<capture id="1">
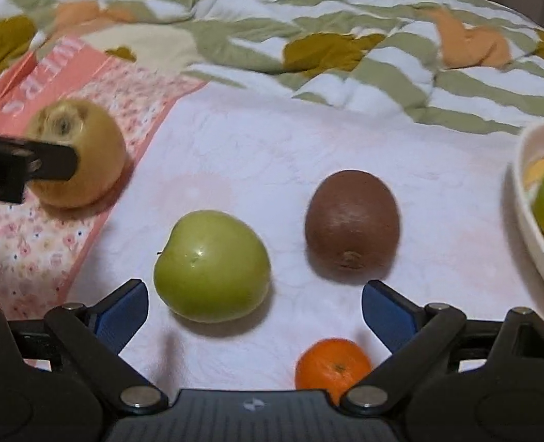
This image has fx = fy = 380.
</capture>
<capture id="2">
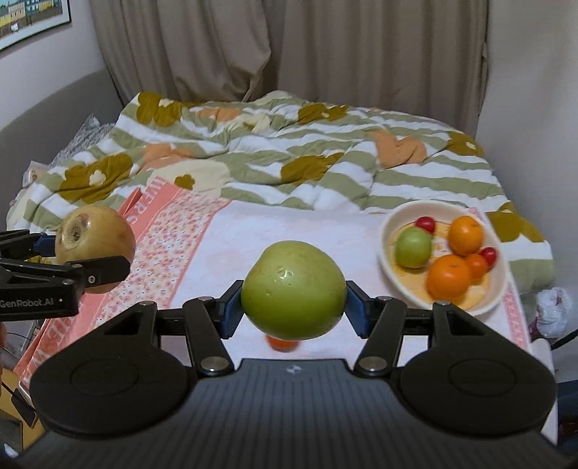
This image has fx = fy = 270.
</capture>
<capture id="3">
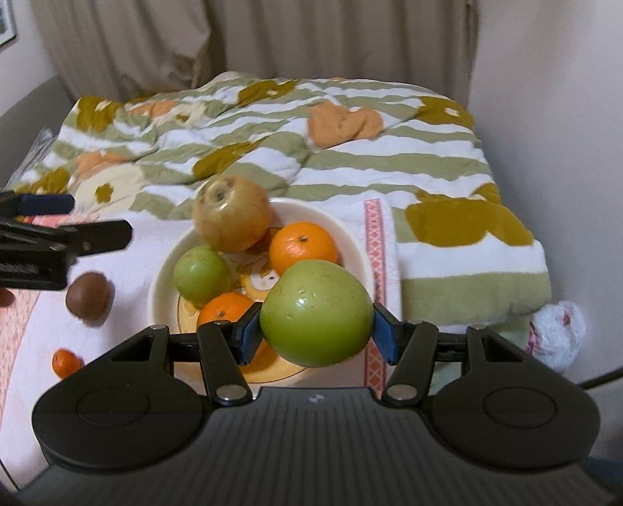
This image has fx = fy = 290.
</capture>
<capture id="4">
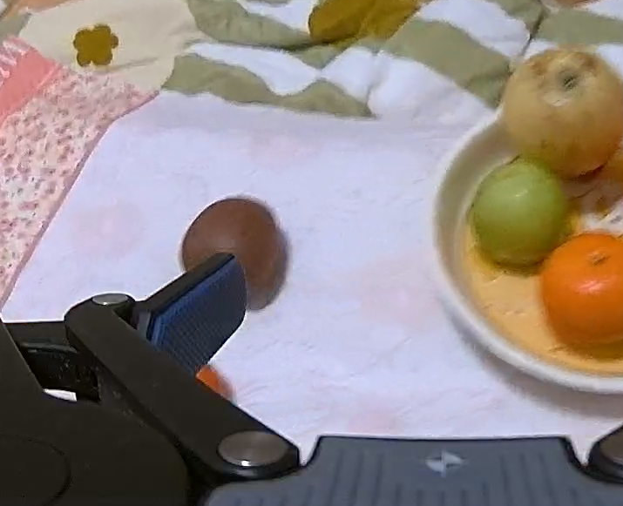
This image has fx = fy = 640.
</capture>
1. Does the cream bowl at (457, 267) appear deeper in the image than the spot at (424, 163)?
no
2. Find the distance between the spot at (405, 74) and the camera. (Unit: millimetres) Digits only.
662
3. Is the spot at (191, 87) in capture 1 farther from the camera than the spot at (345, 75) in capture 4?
no
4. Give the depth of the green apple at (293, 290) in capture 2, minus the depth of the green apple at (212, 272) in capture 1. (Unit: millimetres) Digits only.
-56
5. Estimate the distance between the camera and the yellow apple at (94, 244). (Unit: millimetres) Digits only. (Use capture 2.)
150
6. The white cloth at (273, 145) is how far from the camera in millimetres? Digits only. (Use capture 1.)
268
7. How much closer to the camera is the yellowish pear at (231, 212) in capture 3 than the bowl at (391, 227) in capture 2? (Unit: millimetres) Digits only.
131
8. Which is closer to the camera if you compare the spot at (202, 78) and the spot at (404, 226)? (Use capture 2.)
spot at (404, 226)
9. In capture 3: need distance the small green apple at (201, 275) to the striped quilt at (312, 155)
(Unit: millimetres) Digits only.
557
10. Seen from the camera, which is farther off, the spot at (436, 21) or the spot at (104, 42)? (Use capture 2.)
spot at (104, 42)
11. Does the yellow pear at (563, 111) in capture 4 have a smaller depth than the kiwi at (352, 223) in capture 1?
no
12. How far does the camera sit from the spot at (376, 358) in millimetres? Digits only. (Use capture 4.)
332
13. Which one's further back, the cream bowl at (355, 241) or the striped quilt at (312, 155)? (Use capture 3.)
striped quilt
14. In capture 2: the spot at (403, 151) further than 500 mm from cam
yes
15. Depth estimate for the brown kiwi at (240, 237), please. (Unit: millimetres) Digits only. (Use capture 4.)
346
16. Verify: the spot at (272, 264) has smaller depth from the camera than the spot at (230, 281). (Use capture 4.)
no
